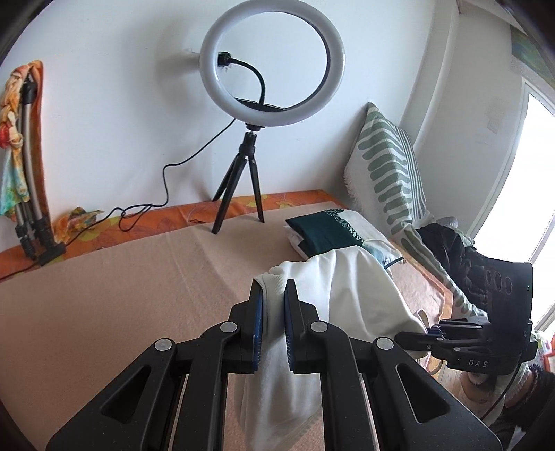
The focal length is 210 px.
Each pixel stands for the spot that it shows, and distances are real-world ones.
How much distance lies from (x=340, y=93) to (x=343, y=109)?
0.06 meters

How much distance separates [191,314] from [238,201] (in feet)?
1.13

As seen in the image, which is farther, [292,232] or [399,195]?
[399,195]

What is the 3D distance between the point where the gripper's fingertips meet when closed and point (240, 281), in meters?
0.21

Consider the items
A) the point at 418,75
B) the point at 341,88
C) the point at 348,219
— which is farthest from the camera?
the point at 418,75

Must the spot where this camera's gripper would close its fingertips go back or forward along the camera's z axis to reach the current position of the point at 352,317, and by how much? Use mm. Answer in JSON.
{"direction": "forward", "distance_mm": 20}

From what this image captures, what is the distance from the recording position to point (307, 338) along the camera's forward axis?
71 mm

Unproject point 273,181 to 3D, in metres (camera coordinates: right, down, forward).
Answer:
(0.000, -0.140, 0.624)

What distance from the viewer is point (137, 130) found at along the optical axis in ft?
0.96

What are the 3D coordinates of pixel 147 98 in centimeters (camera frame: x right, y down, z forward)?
(-21.4, -22.3, 26.7)

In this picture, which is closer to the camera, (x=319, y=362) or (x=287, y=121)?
(x=319, y=362)

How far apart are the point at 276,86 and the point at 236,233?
346 millimetres

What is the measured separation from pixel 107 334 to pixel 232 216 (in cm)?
35.7

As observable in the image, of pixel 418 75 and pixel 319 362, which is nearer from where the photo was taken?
pixel 319 362

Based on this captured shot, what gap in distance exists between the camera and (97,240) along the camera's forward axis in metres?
0.29

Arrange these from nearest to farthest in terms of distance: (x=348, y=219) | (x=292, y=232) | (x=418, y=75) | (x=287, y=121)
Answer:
(x=287, y=121) → (x=292, y=232) → (x=348, y=219) → (x=418, y=75)

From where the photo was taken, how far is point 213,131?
398 millimetres

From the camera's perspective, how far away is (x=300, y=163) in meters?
0.65

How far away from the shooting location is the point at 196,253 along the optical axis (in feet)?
1.15

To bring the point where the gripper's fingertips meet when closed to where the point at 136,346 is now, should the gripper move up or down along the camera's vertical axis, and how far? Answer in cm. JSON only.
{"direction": "down", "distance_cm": 10.6}

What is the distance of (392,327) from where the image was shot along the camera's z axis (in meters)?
0.16

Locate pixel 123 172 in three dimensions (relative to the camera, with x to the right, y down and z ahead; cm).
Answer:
(-28.1, -10.6, 31.8)

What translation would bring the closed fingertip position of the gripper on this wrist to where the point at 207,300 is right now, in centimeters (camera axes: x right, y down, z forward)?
(-9.3, 6.7, 15.0)

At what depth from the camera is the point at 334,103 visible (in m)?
0.57

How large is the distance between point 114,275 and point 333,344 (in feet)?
1.07

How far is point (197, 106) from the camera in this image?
0.34 metres

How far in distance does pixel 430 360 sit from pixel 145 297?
50.3 cm
